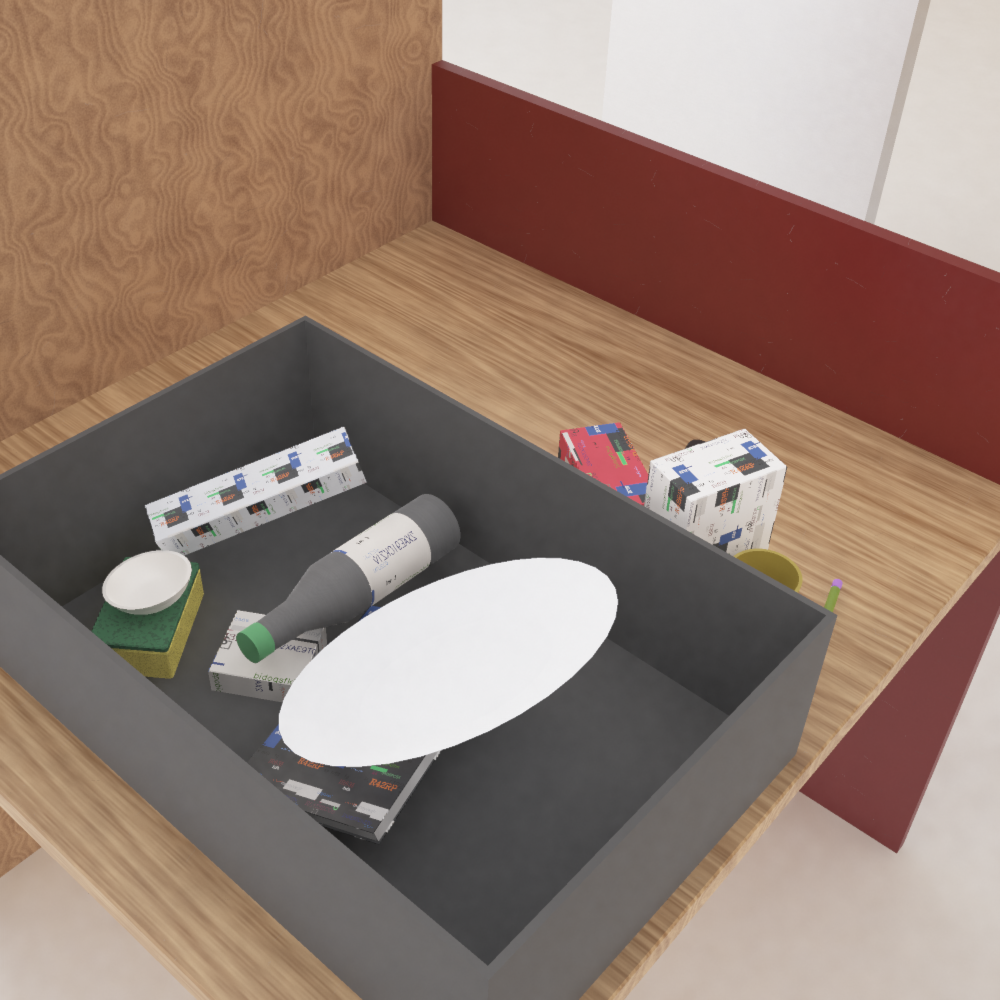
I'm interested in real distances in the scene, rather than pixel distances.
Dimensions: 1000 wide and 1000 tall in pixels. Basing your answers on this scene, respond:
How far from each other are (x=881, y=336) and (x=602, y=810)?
2.098 ft

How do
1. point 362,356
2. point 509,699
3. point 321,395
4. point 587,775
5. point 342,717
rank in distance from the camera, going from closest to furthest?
point 509,699 → point 342,717 → point 587,775 → point 362,356 → point 321,395

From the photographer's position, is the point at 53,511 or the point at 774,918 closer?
the point at 53,511

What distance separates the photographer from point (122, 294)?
139.6 cm

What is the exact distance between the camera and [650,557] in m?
1.071

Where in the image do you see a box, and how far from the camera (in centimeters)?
[255, 493], 113.9 centimeters

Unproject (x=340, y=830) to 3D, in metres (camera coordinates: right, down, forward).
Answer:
(-0.122, 0.252, 0.965)

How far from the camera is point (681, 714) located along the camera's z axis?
1.102 metres

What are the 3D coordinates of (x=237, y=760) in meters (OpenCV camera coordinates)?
(-0.175, 0.174, 0.845)

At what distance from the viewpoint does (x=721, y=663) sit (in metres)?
1.076

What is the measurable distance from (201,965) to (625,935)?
12.11 inches

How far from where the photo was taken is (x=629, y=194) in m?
1.502

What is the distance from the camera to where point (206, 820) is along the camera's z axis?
940 mm

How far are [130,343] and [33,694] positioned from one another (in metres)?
0.488

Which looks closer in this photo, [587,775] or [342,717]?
[342,717]

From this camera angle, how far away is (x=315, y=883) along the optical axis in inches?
33.43

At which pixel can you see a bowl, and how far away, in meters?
(147, 582), 1.138 meters

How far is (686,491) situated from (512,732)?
0.253 metres

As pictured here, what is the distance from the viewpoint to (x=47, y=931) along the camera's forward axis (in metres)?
1.628
